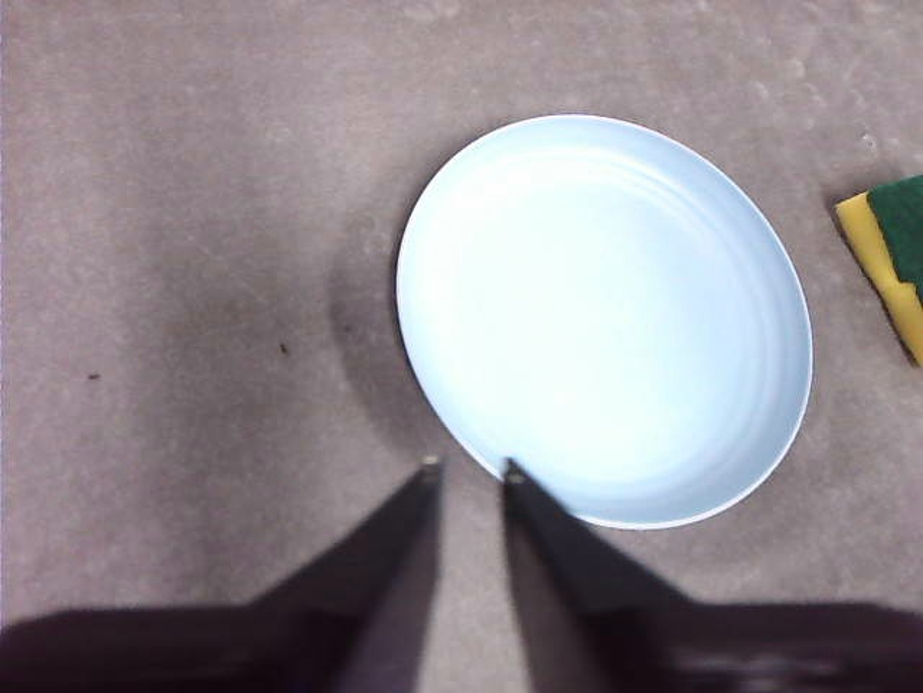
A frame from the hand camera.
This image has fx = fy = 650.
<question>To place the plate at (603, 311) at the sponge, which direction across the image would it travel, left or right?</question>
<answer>right</answer>
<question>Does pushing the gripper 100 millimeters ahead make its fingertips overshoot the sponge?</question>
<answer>No</answer>
